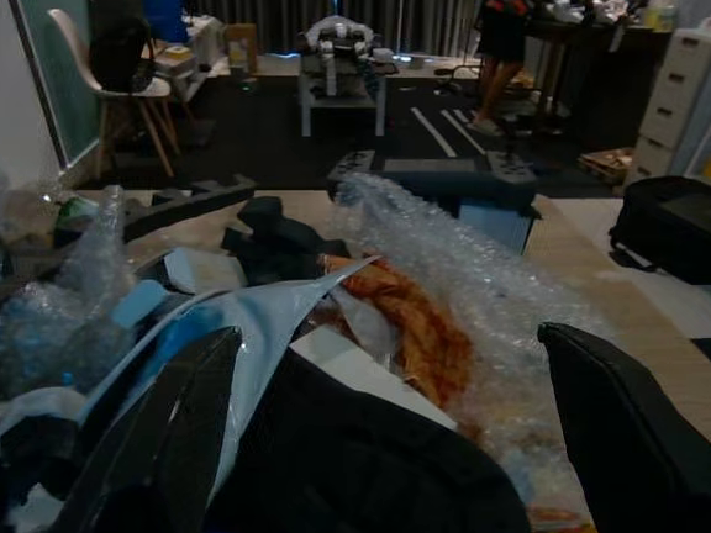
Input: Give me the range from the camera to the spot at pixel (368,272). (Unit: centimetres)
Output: 31.8 centimetres
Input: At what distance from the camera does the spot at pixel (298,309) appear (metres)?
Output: 0.226 metres
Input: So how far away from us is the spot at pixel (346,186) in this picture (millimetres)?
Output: 442 millimetres
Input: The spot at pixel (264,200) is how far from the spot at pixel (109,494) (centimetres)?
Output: 33.0 centimetres
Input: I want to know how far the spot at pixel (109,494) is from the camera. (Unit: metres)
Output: 0.063 metres
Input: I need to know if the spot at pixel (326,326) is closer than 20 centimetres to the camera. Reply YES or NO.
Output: NO
